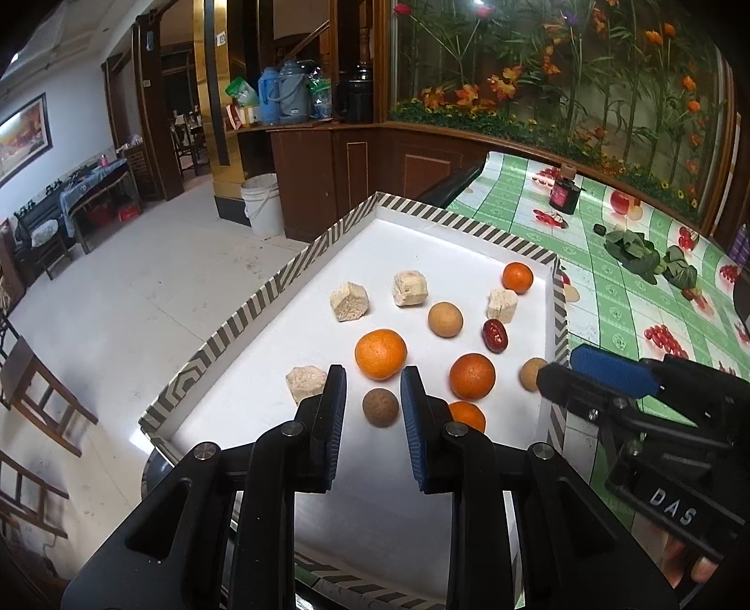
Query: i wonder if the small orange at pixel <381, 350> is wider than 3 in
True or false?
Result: False
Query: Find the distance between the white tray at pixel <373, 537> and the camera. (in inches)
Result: 4.7 in
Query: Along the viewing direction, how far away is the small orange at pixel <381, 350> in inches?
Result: 7.0 in
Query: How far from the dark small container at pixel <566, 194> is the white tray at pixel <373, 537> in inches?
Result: 22.9 in
